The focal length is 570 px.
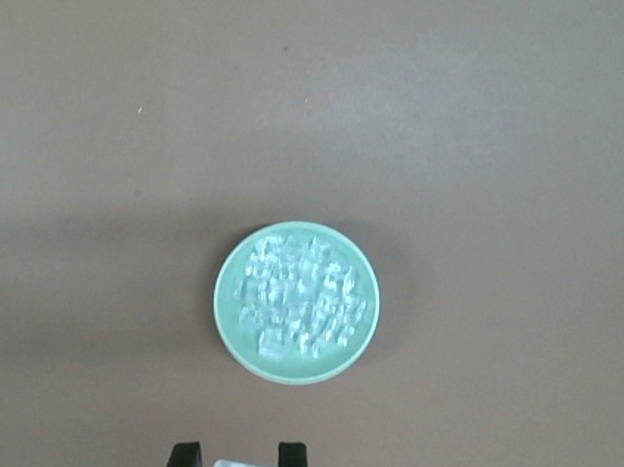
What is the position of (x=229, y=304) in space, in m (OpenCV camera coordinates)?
(-0.071, 0.061, 0.482)

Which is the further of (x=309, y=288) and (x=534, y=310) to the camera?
(x=534, y=310)

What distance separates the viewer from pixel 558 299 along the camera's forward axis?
0.52m

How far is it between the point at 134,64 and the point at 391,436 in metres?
0.41

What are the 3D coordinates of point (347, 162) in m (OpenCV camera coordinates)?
(0.030, -0.061, 0.501)

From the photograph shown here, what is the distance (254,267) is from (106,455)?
24.3 cm

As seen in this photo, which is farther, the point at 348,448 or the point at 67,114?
the point at 348,448

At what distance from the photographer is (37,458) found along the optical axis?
528mm

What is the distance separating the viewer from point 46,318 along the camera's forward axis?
510 mm

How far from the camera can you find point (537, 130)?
0.50 meters

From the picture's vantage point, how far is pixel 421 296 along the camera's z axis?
1.701 ft

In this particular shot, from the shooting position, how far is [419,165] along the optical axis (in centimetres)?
50.4

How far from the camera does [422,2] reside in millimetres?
486

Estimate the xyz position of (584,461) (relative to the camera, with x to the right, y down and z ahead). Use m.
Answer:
(0.260, 0.218, 0.546)

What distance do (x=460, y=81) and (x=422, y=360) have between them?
247mm

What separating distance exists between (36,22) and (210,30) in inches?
5.83

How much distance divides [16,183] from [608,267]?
0.53m

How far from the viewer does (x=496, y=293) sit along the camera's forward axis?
0.52m

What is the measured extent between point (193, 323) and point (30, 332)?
15.5 cm

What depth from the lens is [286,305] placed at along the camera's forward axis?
493 mm
